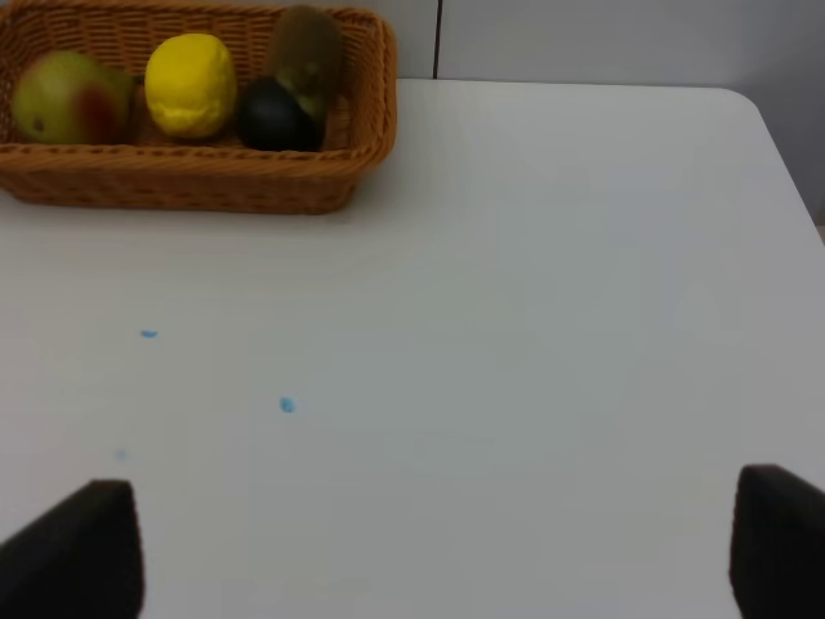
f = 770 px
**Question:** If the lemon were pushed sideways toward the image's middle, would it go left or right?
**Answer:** Right.

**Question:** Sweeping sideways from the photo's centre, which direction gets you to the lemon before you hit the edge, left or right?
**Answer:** Left.

